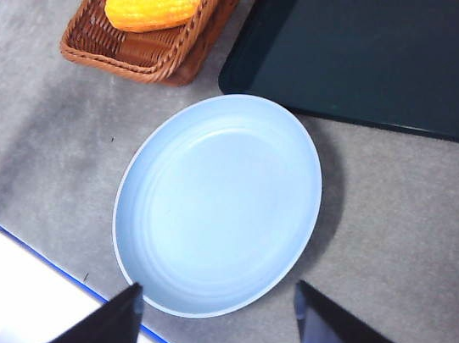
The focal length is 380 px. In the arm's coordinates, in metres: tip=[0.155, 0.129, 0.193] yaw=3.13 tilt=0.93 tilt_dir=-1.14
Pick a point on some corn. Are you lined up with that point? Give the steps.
Corn: at (137, 16)
Spot straight below the gripper: (346, 341)
Offset right in the image ≈ -0.155 m
Offset up in the image ≈ 0.324 m
Image right, in the arm's axes = (cos(yaw), sin(yaw)) = (cos(3.13), sin(3.13)) = (-1.000, 0.012)
Image up, in the arm's axes = (-sin(yaw), cos(yaw)) = (-0.012, -1.000)
Move = offset right × image right + offset up × image up = -0.155 × (-1.000, 0.012) + 0.324 × (-0.012, -1.000) = (0.151, -0.326) m
New position = tip + move = (0.155, 0.129) + (0.151, -0.326) = (0.306, -0.197) m
Distance to move = √(0.151² + (-0.326)²) = 0.359 m
Lined up (within 0.02 m)? 0.359 ≥ 0.02, so no
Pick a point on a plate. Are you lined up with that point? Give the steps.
Plate: at (217, 202)
Spot straight below the gripper: (346, 341)
Offset right in the image ≈ -0.094 m
Offset up in the image ≈ 0.120 m
Image right, in the arm's axes = (cos(yaw), sin(yaw)) = (cos(3.13), sin(3.13)) = (-1.000, 0.012)
Image up, in the arm's axes = (-sin(yaw), cos(yaw)) = (-0.012, -1.000)
Move = offset right × image right + offset up × image up = -0.094 × (-1.000, 0.012) + 0.120 × (-0.012, -1.000) = (0.093, -0.121) m
New position = tip + move = (0.155, 0.129) + (0.093, -0.121) = (0.248, 0.008) m
Distance to move = √(0.093² + (-0.121)²) = 0.153 m
Lined up (within 0.02 m)? 0.153 ≥ 0.02, so no
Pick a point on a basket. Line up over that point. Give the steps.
Basket: at (142, 57)
Spot straight below the gripper: (346, 341)
Offset right in the image ≈ -0.183 m
Offset up in the image ≈ 0.319 m
Image right, in the arm's axes = (cos(yaw), sin(yaw)) = (cos(3.13), sin(3.13)) = (-1.000, 0.012)
Image up, in the arm's axes = (-sin(yaw), cos(yaw)) = (-0.012, -1.000)
Move = offset right × image right + offset up × image up = -0.183 × (-1.000, 0.012) + 0.319 × (-0.012, -1.000) = (0.179, -0.321) m
New position = tip + move = (0.155, 0.129) + (0.179, -0.321) = (0.334, -0.192) m
Distance to move = √(0.179² + (-0.321)²) = 0.368 m
Lined up already (within 0.02 m)? 0.368 ≥ 0.02, so no
